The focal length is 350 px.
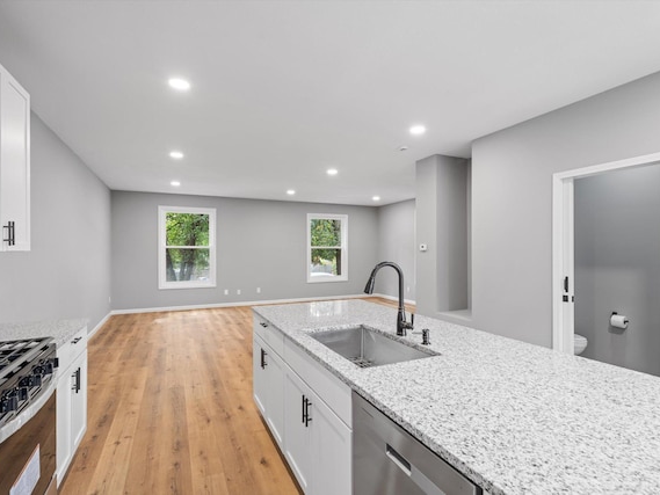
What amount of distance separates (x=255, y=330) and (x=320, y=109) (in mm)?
1994

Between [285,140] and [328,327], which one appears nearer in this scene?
[328,327]

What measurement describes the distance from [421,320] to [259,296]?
21.7ft

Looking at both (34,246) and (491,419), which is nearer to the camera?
(491,419)

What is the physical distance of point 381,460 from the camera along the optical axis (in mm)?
1085

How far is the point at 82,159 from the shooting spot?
4825 millimetres

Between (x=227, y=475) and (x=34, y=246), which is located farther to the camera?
(x=34, y=246)

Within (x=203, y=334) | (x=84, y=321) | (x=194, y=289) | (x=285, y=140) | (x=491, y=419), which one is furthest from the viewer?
(x=194, y=289)

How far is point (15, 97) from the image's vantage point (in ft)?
6.52

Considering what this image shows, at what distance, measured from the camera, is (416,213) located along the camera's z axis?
512 cm

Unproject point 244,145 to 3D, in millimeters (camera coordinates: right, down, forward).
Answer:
(-1022, -1220, 4243)

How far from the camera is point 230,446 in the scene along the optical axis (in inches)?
94.0

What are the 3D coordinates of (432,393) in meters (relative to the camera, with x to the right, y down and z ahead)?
(0.33, 0.47, 1.12)

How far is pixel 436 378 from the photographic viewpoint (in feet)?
4.08

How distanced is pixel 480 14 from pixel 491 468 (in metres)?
2.15

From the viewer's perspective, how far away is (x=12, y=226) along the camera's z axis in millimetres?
1911

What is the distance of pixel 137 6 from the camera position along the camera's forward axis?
72.2 inches

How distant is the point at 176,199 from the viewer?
7625mm

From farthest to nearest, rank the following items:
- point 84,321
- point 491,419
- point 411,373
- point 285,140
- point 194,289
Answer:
point 194,289 → point 285,140 → point 84,321 → point 411,373 → point 491,419

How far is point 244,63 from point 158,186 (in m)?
5.05

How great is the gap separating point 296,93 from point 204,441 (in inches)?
106

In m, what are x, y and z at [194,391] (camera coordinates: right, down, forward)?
(-1.26, 1.34, 3.33)

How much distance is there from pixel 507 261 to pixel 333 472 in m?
3.03
